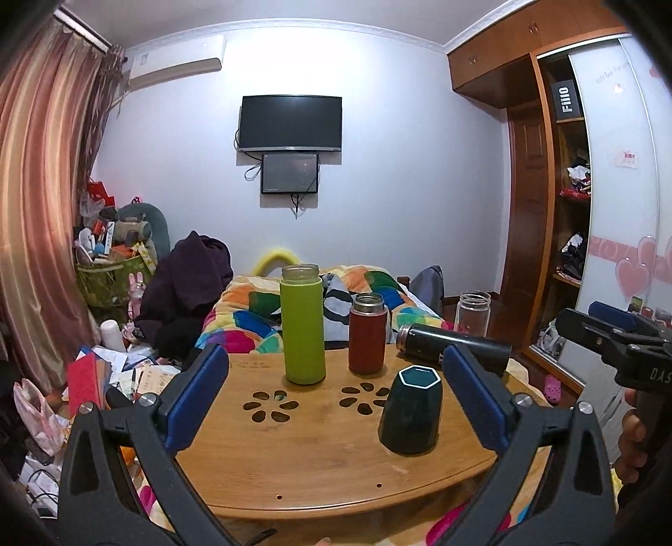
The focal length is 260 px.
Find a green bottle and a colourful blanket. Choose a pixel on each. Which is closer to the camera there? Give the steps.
Green bottle: pixel (302, 304), depth ≈ 34.9 cm
Colourful blanket: pixel (239, 323), depth ≈ 77.0 cm
Compare the depths: 34.9 < 77.0
Closer: green bottle
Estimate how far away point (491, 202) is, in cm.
213.9
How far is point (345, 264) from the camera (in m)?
2.002
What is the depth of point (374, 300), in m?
0.392
